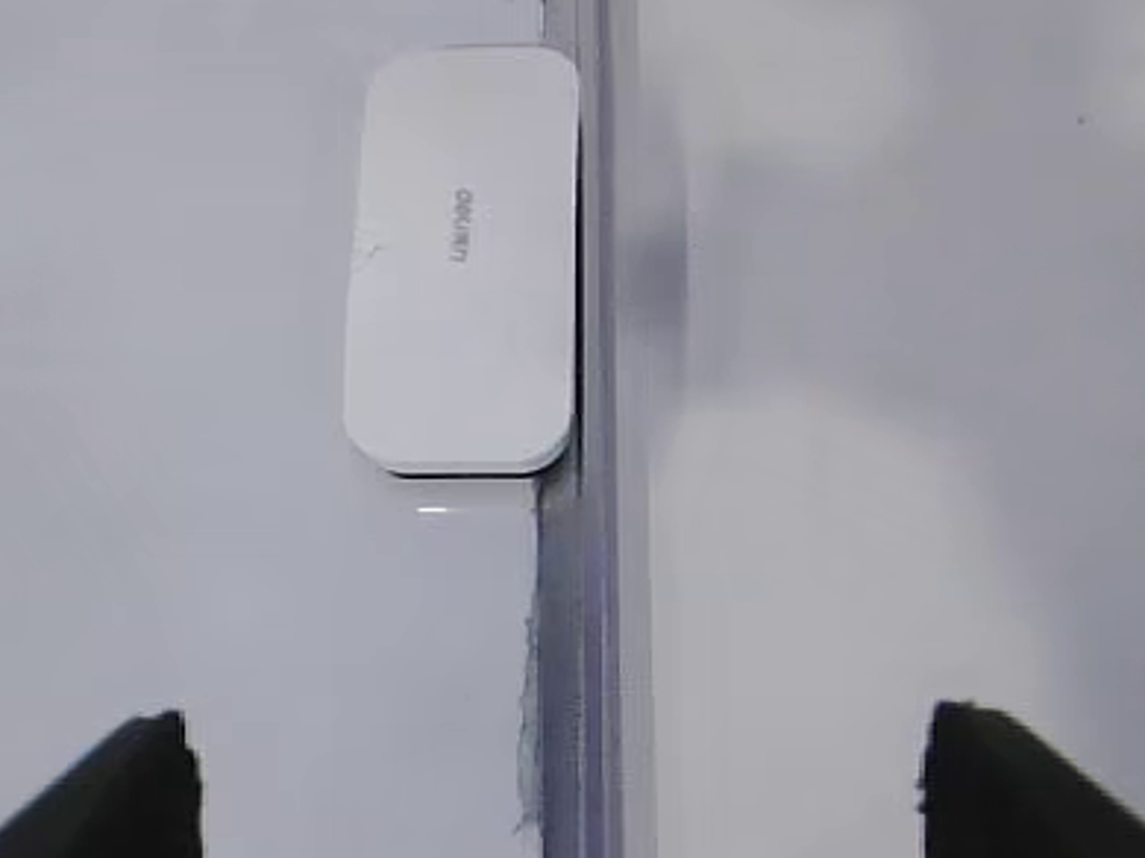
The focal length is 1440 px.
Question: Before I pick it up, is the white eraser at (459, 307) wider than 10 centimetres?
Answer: no

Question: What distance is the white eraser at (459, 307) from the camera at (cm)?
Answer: 38.5

